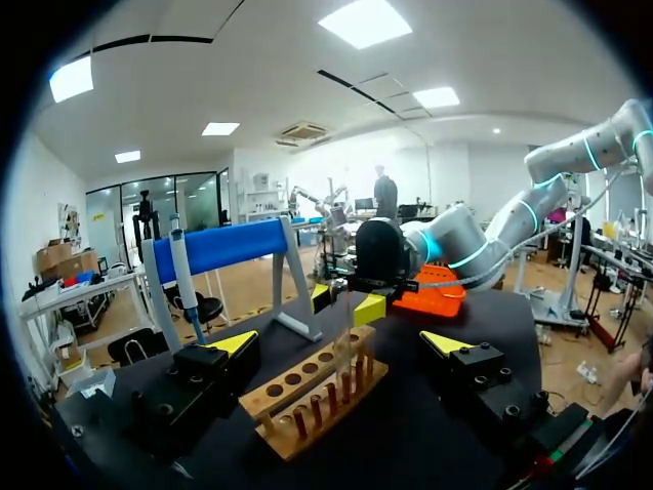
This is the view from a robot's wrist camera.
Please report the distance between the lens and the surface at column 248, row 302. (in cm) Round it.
245 cm
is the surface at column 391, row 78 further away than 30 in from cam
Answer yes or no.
yes
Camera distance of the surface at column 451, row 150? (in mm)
4176 mm
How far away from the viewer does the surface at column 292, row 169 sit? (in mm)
5505 mm
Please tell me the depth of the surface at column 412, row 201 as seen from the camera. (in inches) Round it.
203 in
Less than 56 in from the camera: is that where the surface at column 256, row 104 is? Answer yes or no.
no
